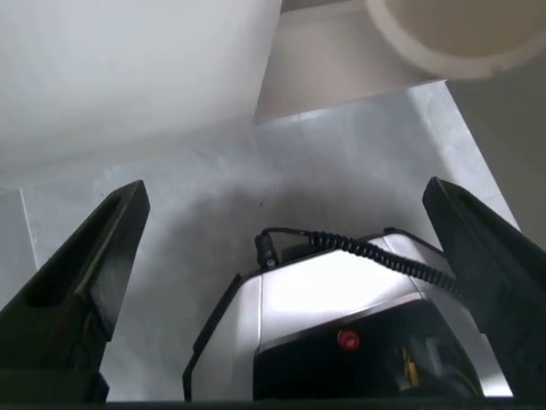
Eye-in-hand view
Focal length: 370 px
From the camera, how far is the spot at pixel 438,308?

500mm

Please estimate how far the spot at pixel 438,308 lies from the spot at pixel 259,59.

389mm

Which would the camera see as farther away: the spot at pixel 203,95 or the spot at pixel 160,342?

the spot at pixel 160,342

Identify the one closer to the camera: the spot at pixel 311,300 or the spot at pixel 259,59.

the spot at pixel 259,59

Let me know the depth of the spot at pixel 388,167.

770mm

